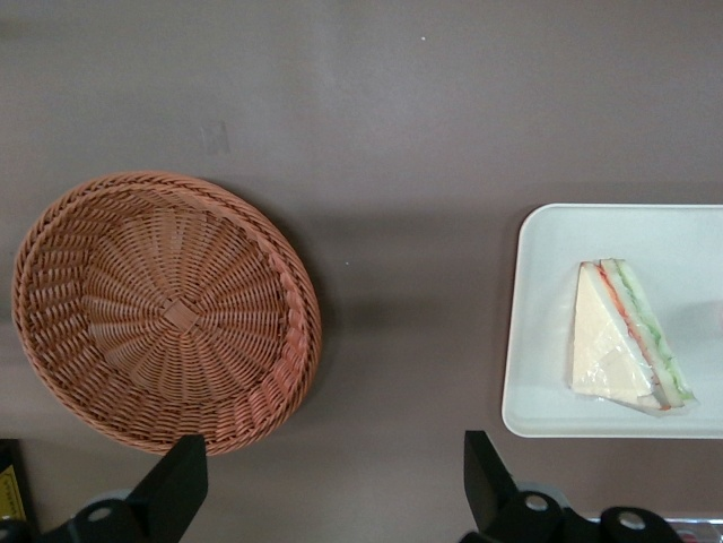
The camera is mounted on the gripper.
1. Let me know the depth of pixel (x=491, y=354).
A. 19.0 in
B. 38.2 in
A. 19.0 in
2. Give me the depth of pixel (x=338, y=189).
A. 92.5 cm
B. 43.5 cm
B. 43.5 cm
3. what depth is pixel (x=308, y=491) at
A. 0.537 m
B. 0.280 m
A. 0.537 m
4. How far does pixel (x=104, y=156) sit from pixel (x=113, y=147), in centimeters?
1.3 cm
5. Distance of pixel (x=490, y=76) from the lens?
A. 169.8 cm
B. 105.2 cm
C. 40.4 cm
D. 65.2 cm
C. 40.4 cm
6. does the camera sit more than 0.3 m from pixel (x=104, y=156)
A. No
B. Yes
B. Yes
